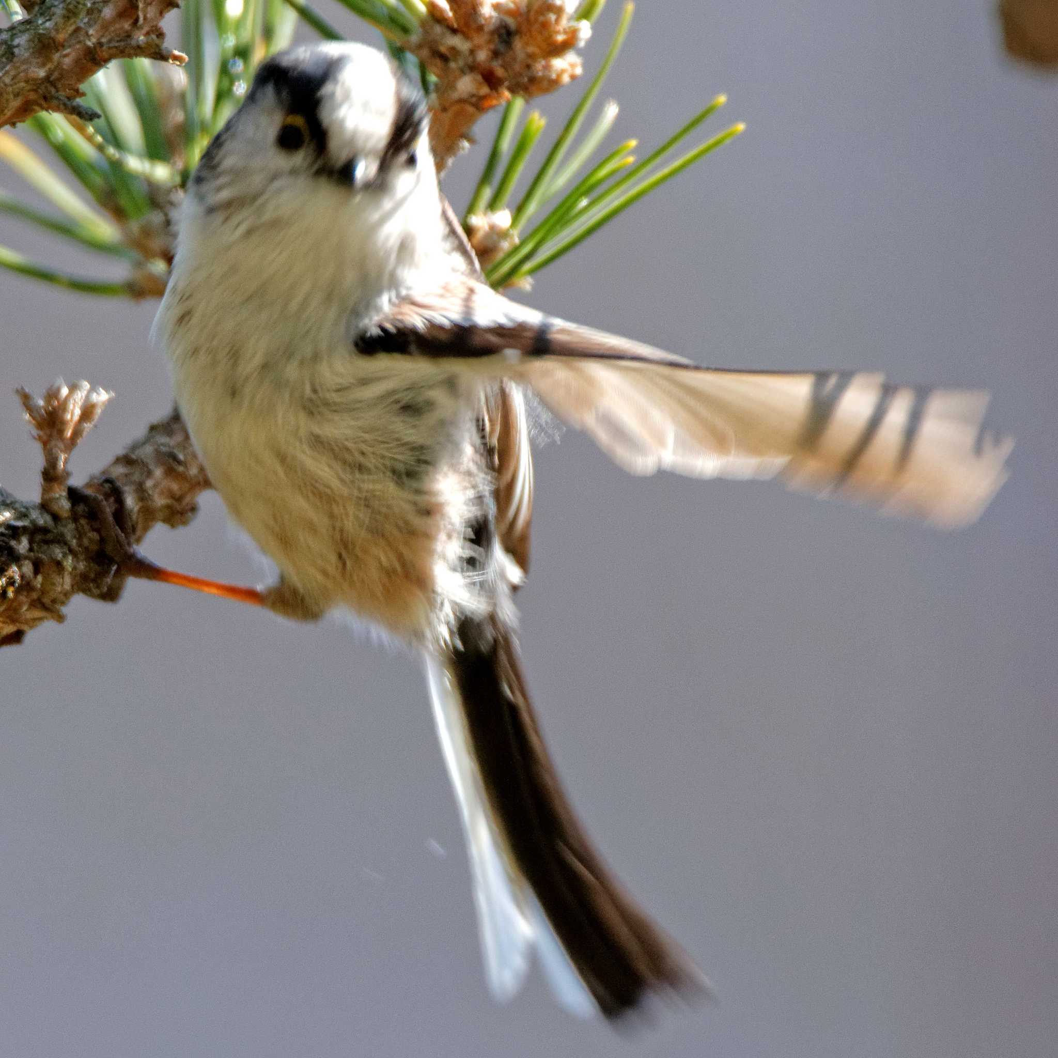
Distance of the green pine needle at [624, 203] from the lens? 24.0 centimeters from the camera.
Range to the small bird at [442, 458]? Estimated at 25.9 centimeters.
